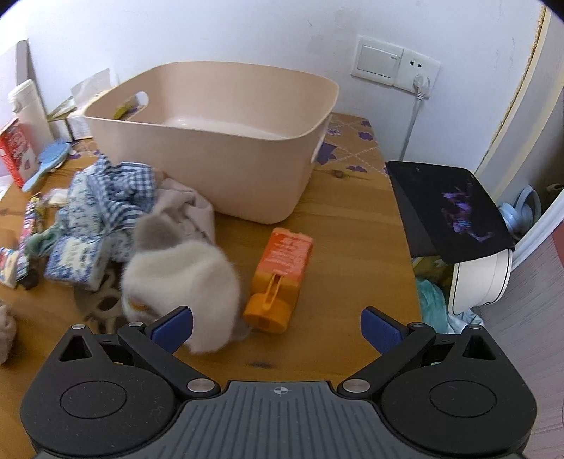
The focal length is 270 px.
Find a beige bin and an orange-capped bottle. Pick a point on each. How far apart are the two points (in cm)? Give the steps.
Beige bin: at (259, 161), depth ≈ 18.6 cm
Orange-capped bottle: at (279, 274), depth ≈ 18.0 cm
Difference in the image plane ≈ 8.2 cm
Depth difference = 18.6 - 18.0 = 0.6 cm
Straight-line distance = √(difference in the image plane² + depth difference²) = √(8.2² + 0.6²) = 8.2 cm
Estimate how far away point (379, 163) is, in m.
0.35
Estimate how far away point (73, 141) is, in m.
0.36
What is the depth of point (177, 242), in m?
0.18
